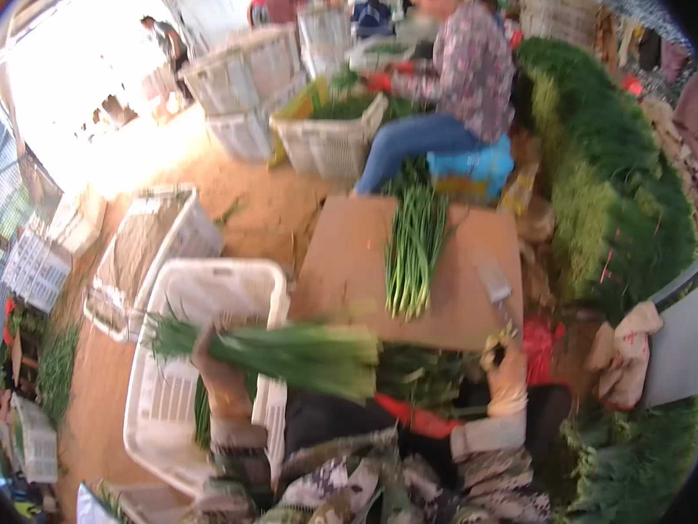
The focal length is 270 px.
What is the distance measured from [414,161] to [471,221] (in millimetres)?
496

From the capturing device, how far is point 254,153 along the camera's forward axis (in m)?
1.462

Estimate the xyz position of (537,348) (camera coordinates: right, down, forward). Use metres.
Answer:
(0.667, 0.302, 0.737)

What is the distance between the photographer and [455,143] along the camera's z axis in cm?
85.3

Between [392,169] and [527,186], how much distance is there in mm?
607

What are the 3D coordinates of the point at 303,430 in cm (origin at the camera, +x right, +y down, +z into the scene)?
(-8.7, 33.4, 44.9)

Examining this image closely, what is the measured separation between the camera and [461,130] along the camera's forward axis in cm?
82.0

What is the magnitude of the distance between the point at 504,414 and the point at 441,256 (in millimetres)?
432

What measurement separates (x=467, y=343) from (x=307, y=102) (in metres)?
1.350

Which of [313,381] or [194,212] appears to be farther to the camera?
[194,212]

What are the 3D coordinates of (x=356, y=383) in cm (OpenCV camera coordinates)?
(1.4, 20.2, 41.3)

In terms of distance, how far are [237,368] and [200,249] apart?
0.798 m

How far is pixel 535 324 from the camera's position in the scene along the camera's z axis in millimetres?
769

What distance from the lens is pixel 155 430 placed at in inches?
22.67

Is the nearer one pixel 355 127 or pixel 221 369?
pixel 221 369

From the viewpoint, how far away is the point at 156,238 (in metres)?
0.786

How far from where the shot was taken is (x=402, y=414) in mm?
517

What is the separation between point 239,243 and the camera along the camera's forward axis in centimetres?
118.3

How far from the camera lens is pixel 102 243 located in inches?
56.28

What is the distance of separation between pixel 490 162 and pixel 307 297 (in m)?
0.853

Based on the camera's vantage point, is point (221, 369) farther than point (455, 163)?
No
